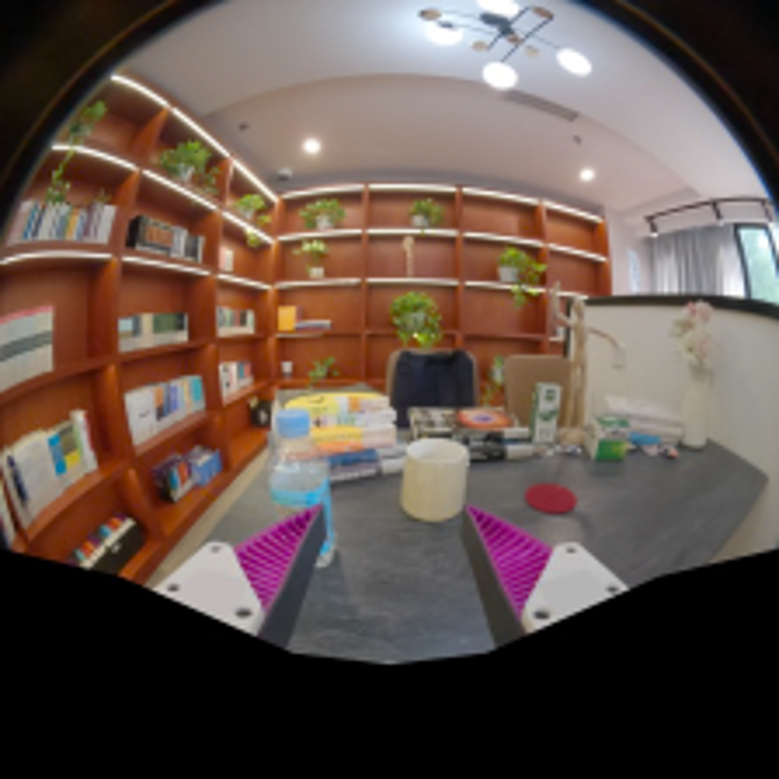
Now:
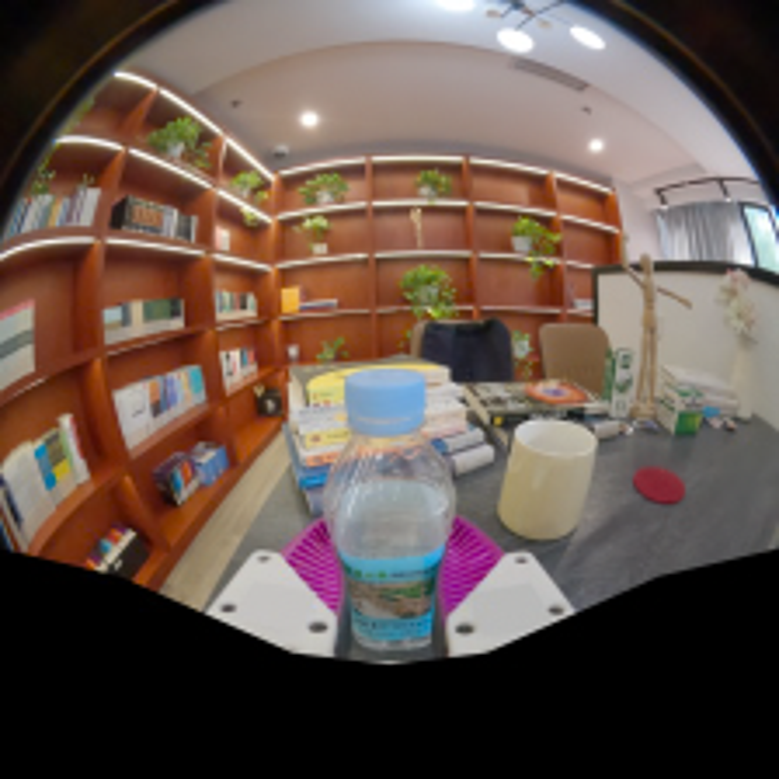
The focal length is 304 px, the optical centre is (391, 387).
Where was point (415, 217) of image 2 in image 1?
[407, 245]
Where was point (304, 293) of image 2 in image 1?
[300, 313]
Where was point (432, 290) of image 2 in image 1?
[419, 316]
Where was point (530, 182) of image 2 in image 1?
[520, 212]
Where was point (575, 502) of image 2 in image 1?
[447, 495]
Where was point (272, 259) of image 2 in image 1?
[272, 279]
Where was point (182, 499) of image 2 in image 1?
[178, 496]
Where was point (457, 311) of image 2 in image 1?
[441, 336]
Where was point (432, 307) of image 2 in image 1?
[418, 333]
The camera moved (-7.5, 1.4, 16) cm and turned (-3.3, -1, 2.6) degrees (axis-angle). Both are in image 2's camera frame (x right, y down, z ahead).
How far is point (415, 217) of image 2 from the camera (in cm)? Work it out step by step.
In image 1: (407, 245)
Lens distortion: too large to triangulate
Depth ≈ 214.4 cm
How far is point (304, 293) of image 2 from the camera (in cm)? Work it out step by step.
In image 1: (300, 313)
Lens distortion: small
Without the rotation = (300, 313) rotated by (3.3, 1, -2.6) degrees = (301, 299)
Disparity in y = 299 − 293 = 6 px, too small to triangulate
Depth ≈ 245.4 cm
